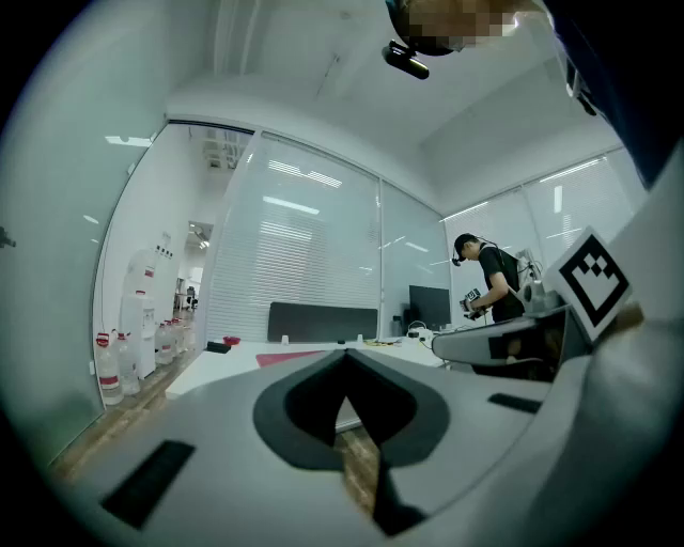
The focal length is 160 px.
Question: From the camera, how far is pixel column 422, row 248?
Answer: From where the picture was taken, pixel column 422, row 248 is about 171 cm away.

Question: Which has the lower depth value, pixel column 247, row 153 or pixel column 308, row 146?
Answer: In the comparison between pixel column 247, row 153 and pixel column 308, row 146, the closer to the camera is pixel column 247, row 153.

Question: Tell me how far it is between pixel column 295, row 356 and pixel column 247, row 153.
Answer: The distance from pixel column 295, row 356 to pixel column 247, row 153 is 142 cm.

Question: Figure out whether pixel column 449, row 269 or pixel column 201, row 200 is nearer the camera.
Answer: Between pixel column 201, row 200 and pixel column 449, row 269, the one that comes first in depth is pixel column 449, row 269.

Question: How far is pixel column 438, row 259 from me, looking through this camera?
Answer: The distance between the camera and pixel column 438, row 259 comes out to 184 cm.

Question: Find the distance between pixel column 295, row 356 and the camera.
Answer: Pixel column 295, row 356 lies at roughly 72 cm from the camera.

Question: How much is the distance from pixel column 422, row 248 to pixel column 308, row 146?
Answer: Pixel column 308, row 146 lies at a distance from pixel column 422, row 248 of about 156 cm.

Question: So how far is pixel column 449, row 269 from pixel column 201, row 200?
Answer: Between pixel column 449, row 269 and pixel column 201, row 200, the distance is 426 cm.

